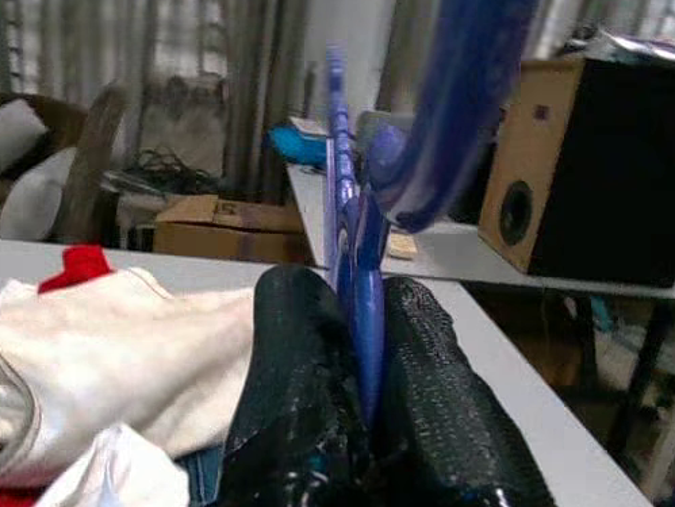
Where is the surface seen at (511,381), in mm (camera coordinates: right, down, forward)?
(181, 135, 584)

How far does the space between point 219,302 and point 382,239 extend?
1.798 ft

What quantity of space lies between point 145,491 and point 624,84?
2.882 feet

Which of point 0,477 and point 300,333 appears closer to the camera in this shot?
point 300,333

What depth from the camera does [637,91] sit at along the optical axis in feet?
2.799

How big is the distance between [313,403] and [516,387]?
562 mm

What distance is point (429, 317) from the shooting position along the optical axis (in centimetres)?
7.8

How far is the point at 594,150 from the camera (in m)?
0.873

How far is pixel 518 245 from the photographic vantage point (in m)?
0.971

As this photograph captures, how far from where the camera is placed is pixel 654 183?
0.900 meters

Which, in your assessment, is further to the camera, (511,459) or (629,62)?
(629,62)

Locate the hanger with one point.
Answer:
(348, 242)

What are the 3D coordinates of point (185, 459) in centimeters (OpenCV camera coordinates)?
(-9.2, 12.4, 32.5)

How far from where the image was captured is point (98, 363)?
29.6 cm

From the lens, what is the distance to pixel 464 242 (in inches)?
42.47

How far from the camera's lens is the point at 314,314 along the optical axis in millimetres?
76

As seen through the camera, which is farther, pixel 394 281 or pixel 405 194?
pixel 394 281
